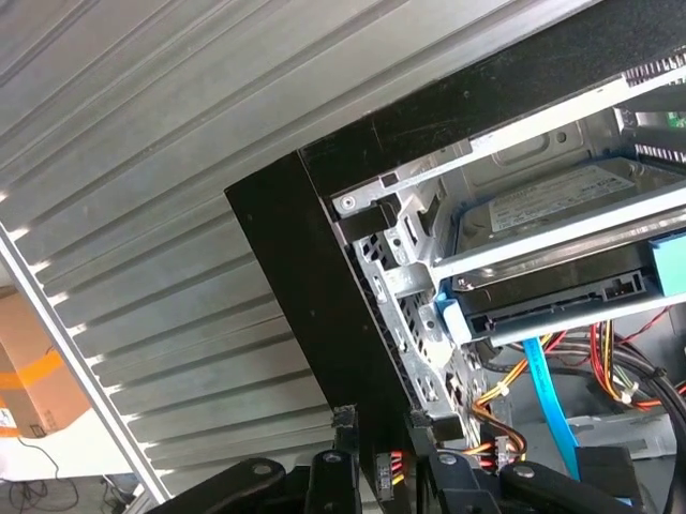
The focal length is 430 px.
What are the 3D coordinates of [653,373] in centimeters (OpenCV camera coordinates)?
(18.4, 6.6, 24.8)

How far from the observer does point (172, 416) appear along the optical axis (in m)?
0.47

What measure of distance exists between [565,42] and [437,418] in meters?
0.14

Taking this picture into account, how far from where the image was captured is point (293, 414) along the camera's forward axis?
0.42 m

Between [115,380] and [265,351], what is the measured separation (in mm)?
206

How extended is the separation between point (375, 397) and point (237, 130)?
0.827 ft

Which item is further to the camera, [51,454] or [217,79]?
[51,454]

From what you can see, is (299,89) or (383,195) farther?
(299,89)

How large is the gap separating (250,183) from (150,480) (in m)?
0.51

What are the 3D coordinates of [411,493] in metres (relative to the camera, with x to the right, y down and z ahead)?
(0.027, 0.093, 0.169)

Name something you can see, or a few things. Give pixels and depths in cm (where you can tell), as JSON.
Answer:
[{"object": "disk", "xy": [557, 295], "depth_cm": 15.7}, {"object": "blue data cable", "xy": [541, 395]}]

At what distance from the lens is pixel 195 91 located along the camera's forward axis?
1.108 feet

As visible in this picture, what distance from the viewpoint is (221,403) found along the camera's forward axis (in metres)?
0.44

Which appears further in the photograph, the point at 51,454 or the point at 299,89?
the point at 51,454

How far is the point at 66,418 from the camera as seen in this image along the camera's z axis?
137.6cm

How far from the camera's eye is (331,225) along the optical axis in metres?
0.15

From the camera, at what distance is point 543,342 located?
0.25 metres

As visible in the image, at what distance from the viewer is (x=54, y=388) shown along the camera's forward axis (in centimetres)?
135.0
